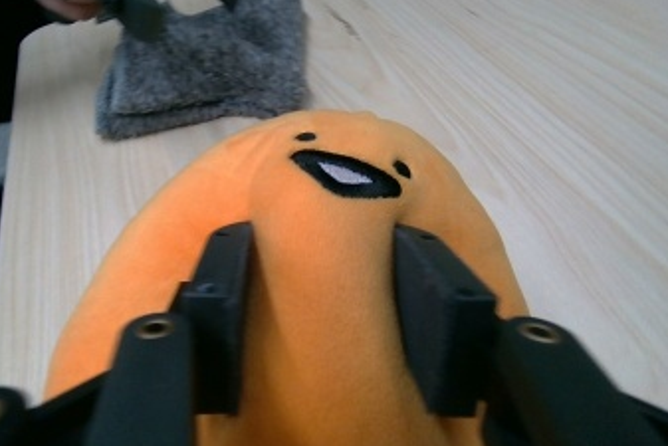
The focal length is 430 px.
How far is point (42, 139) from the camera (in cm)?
30.5
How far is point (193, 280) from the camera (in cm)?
7.6
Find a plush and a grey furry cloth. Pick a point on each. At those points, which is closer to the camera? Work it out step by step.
Plush: pixel (328, 175), depth ≈ 11.7 cm
Grey furry cloth: pixel (221, 70), depth ≈ 26.7 cm
Compare the depths: 11.7 < 26.7
Answer: plush
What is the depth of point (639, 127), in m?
0.217
